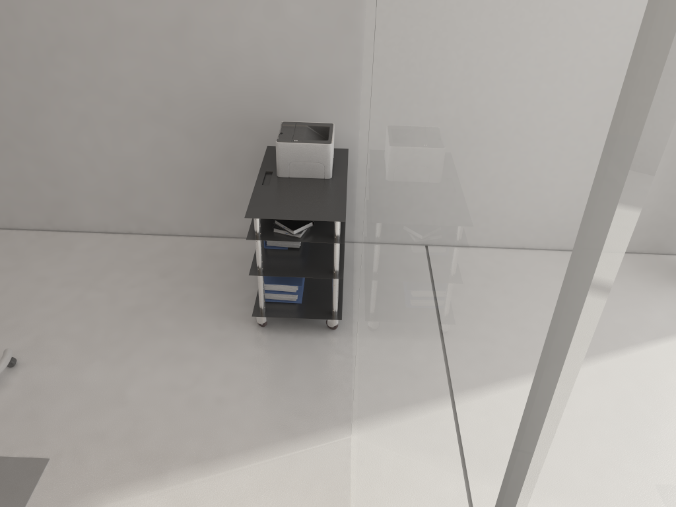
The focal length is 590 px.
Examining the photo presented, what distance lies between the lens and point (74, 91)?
4033 millimetres

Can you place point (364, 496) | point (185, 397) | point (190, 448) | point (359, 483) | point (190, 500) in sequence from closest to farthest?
point (364, 496) < point (359, 483) < point (190, 500) < point (190, 448) < point (185, 397)

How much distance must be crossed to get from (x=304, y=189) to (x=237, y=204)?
3.56 feet

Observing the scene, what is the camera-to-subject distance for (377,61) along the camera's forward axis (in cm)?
162

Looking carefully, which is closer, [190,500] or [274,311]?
[190,500]

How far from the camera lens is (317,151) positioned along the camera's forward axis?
3589mm

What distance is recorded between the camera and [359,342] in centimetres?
230

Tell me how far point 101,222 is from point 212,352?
173 centimetres

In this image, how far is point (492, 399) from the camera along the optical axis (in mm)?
275

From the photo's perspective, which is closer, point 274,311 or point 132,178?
point 274,311

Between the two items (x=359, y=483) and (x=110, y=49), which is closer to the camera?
(x=359, y=483)

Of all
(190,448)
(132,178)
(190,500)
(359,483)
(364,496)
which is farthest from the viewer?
(132,178)

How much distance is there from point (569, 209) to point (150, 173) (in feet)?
14.7

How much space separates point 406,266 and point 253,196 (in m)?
2.89

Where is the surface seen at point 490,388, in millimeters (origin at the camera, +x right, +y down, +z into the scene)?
(73, 64, 279)

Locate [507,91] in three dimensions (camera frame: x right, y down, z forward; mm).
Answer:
(78, -75, 269)

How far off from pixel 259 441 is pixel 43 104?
2809mm

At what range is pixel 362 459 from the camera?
1657 mm

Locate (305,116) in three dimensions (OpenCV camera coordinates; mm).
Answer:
(-223, -955, 4083)

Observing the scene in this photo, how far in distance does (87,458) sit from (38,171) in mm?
2400

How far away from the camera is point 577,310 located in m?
0.20

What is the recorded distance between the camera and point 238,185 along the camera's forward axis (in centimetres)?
440

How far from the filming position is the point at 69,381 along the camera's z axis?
3369 mm
